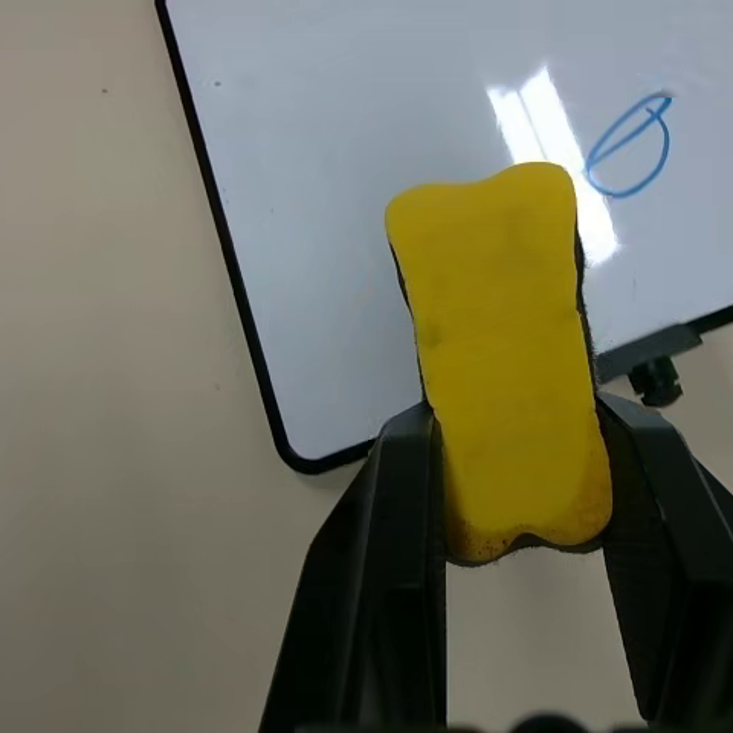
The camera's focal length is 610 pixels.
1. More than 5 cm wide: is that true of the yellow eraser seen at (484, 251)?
no
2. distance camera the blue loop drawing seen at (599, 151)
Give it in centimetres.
19.7 cm
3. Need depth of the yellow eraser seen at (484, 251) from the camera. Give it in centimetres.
9.9 cm
